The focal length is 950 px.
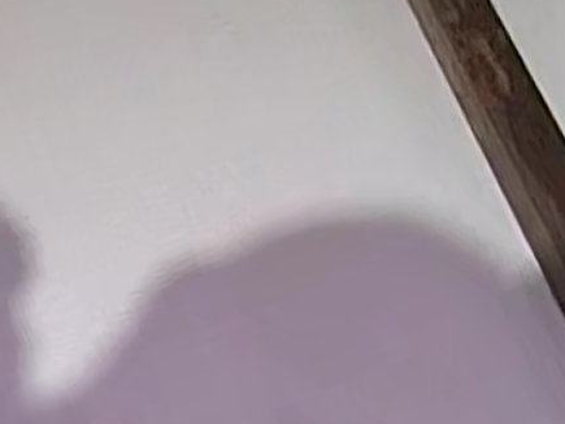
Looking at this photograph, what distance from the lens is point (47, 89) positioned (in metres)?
0.690

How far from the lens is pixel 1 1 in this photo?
0.706 meters

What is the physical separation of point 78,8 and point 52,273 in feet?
0.656

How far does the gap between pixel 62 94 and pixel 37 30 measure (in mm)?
54

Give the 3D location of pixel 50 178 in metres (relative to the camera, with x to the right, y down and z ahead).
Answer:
(-0.165, -0.023, 0.672)

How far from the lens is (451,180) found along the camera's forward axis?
2.176ft

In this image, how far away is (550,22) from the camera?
0.998m

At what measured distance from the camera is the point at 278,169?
675 millimetres

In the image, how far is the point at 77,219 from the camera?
2.194ft

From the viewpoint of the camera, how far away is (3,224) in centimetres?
66.1

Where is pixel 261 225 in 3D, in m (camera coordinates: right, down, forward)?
(-0.015, 0.010, 0.670)

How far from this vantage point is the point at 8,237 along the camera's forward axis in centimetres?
66.0

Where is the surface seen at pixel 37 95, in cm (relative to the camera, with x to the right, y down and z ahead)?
(-17.8, -8.3, 68.8)

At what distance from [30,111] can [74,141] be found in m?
0.039

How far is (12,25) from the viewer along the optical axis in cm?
70.1
